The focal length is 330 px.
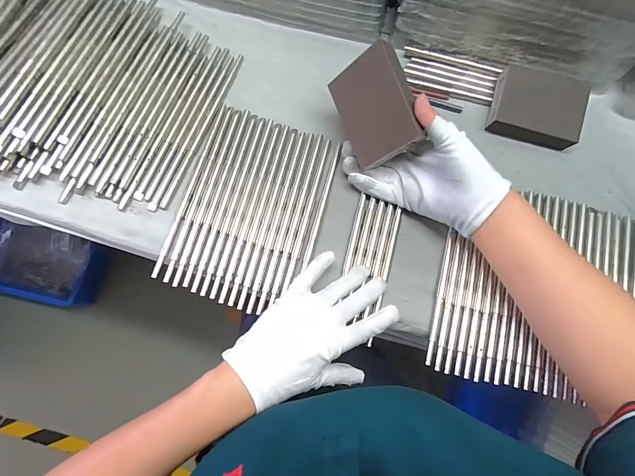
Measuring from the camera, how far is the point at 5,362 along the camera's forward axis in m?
0.973

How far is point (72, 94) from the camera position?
364mm

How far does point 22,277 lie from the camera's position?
914mm

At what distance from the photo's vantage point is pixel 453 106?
416 millimetres

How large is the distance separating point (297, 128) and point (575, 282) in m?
0.308

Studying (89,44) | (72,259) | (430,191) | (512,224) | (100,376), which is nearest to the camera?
(512,224)

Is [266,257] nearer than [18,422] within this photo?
Yes

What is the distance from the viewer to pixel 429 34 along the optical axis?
411 millimetres

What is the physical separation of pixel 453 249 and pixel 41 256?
1075 mm

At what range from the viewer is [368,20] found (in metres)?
0.415

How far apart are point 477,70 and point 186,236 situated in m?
0.399

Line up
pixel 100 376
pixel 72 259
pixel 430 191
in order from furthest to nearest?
pixel 100 376 > pixel 72 259 > pixel 430 191

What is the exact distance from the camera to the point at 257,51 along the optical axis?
1.396ft

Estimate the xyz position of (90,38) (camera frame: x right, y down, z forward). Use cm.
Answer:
(-25.4, -22.3, 38.2)

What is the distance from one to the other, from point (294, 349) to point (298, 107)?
0.276 m

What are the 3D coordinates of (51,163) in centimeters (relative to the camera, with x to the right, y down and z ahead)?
(-28.2, -7.9, 35.5)

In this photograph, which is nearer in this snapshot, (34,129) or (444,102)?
(34,129)

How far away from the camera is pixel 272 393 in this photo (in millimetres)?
270

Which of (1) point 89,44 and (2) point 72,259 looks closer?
(1) point 89,44

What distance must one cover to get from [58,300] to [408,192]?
3.395 feet

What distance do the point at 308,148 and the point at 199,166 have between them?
125 mm

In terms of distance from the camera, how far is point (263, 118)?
39.6cm

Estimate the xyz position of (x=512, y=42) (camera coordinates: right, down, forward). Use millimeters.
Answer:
(227, -226, 402)
